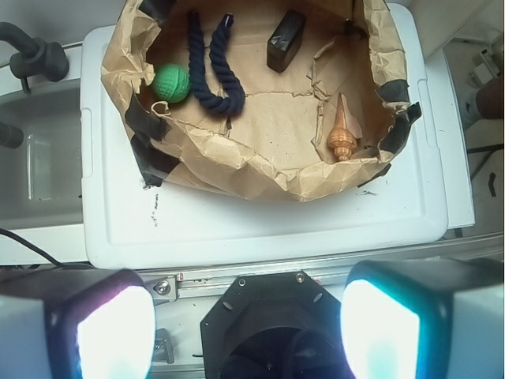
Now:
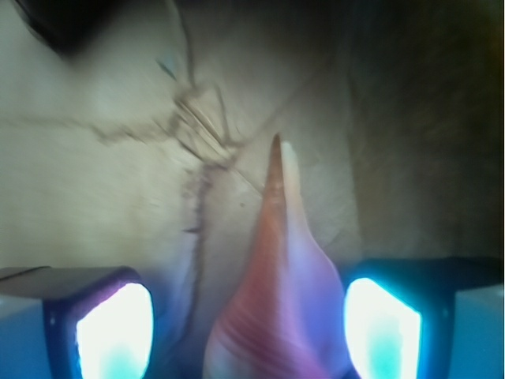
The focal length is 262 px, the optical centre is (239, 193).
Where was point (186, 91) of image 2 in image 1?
[315, 83]
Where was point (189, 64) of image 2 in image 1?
[316, 76]
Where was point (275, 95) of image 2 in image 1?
[340, 84]
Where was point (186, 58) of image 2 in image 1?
[315, 74]
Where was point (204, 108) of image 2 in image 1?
[320, 88]
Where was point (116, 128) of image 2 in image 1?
[296, 93]
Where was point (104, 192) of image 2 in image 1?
[294, 109]
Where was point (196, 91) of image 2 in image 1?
[318, 83]
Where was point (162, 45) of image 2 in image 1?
[308, 70]
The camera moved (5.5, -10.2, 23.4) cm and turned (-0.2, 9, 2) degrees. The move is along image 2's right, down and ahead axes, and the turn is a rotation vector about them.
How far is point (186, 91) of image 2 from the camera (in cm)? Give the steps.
In image 1: (315, 83)
Lens distortion: small
Without the rotation = (315, 83) rotated by (0.2, -9, -2) degrees = (268, 84)
Parallax in x = 268 - 186 = 82 px
Pixels from centre = 268 - 239 = 29 px
Depth = (focal length × move right - pixels from centre × move ahead) / parallax = (262 × 5.5 - 29 × 23.4) / 82 = (1441 - 678.6) / 82 = 762.4 / 82 = 9.3 cm
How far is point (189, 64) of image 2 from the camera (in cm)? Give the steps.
In image 1: (316, 76)
Lens distortion: small
Without the rotation = (316, 76) rotated by (0.2, -9, -2) degrees = (269, 77)
Parallax in x = 269 - 189 = 80 px
Pixels from centre = 269 - 239 = 30 px
Depth = (focal length × move right - pixels from centre × move ahead) / parallax = (262 × 5.5 - 30 × 23.4) / 80 = (1441 - 702) / 80 = 739 / 80 = 9.2 cm
